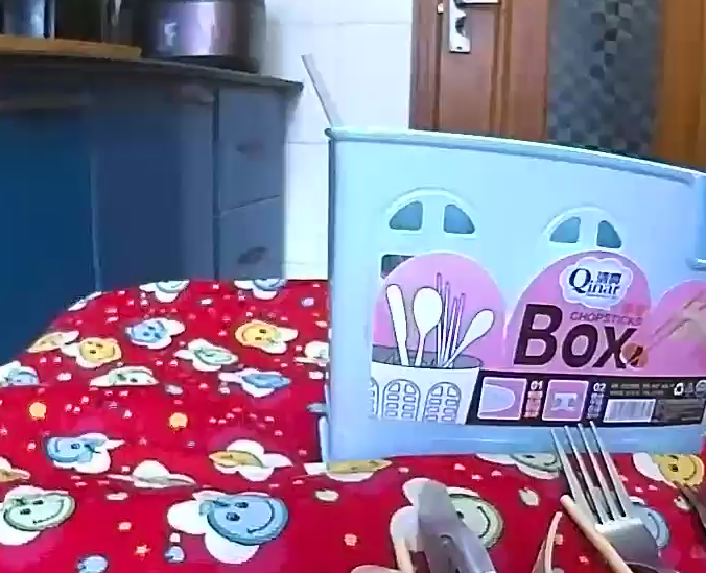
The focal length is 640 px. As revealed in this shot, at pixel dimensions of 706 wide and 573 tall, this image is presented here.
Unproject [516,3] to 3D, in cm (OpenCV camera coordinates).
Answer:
(36.4, -64.7, 131.8)

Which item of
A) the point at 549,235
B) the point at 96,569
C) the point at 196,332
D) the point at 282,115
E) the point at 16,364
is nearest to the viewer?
the point at 96,569

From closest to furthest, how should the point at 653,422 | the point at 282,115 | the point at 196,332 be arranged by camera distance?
the point at 653,422, the point at 196,332, the point at 282,115

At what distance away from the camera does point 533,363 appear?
0.250m

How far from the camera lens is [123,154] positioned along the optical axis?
0.856m

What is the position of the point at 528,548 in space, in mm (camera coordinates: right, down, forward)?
(61, 86, 200)

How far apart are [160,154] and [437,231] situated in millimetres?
816

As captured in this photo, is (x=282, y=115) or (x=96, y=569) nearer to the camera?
(x=96, y=569)

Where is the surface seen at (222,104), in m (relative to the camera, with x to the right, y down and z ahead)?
(-0.231, -0.345, 1.156)

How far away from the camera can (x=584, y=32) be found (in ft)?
4.296

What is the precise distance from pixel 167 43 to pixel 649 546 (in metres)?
1.245

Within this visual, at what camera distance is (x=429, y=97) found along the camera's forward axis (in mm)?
1410

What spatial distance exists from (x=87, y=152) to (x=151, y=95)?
0.183 metres

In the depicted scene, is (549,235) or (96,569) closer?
(96,569)

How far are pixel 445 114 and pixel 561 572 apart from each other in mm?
1323

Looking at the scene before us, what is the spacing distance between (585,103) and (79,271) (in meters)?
1.106

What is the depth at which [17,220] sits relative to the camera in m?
0.655

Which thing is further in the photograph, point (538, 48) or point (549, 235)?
point (538, 48)

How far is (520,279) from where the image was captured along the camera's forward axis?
0.240 meters

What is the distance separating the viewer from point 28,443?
270 millimetres

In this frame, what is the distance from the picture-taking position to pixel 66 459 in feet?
0.849

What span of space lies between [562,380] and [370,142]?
121 millimetres

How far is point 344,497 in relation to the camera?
213mm
